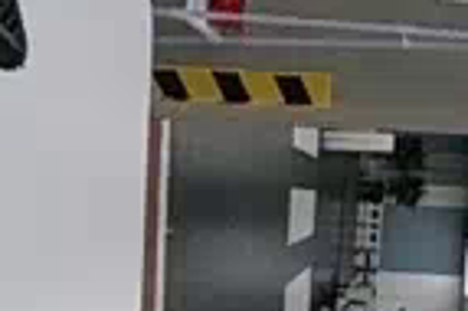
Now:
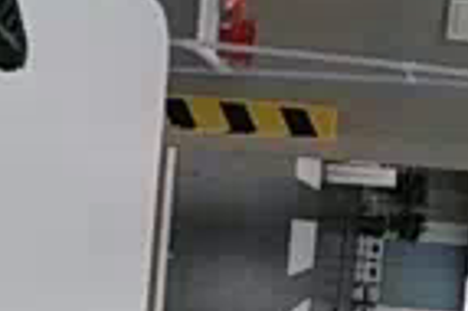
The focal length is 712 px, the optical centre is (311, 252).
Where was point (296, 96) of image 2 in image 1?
[289, 64]
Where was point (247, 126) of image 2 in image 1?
[240, 95]
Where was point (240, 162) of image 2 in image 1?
[235, 132]
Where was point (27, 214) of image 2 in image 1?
[10, 207]
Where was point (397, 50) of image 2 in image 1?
[391, 14]
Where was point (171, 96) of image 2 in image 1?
[164, 68]
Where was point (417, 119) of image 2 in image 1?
[413, 84]
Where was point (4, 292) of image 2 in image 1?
out of view
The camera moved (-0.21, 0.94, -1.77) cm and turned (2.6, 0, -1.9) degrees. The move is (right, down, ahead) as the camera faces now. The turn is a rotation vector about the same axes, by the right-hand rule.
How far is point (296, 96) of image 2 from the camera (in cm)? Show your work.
In image 1: (289, 64)
Lens distortion: small
Corrected for the turn = (289, 64) rotated by (-2.6, 0, 1.9) degrees = (295, 98)
Disparity in y = 98 − 96 = 2 px, too small to triangulate
Depth by eye ≈ 213.3 cm
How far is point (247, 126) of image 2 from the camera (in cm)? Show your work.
In image 1: (240, 95)
Lens distortion: small
Corrected for the turn = (240, 95) rotated by (-2.6, 0, 1.9) degrees = (245, 126)
Disparity in x = 245 − 247 = -2 px, too small to triangulate
Depth by eye ≈ 219.3 cm
